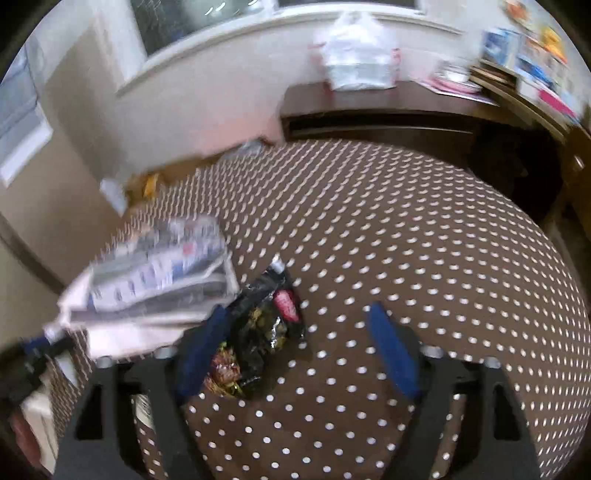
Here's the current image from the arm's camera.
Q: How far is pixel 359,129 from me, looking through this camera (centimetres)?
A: 50.1 centimetres
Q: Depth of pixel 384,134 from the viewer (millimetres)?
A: 504 millimetres
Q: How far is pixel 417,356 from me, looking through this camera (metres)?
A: 0.066 metres
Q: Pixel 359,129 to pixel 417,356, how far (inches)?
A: 22.0 inches
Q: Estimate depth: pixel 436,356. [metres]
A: 0.064 metres
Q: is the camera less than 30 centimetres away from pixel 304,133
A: no
